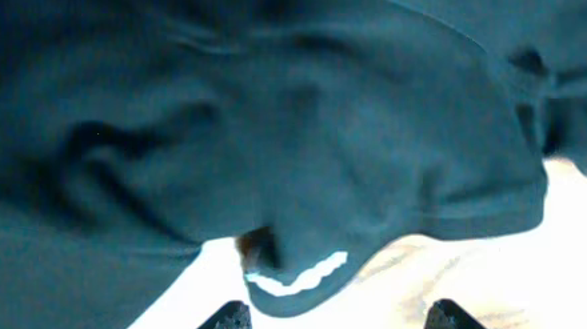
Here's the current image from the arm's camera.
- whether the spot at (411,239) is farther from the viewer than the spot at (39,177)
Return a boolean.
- true
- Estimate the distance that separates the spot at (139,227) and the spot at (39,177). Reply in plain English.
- Around 34 mm.
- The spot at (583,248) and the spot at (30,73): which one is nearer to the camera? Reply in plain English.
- The spot at (30,73), by the look of it.
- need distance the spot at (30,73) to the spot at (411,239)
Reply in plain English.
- Estimated: 180 mm.
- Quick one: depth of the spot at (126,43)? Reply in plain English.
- I'd estimate 144 mm.
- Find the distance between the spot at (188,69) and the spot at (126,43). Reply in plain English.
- Estimated: 20 mm.
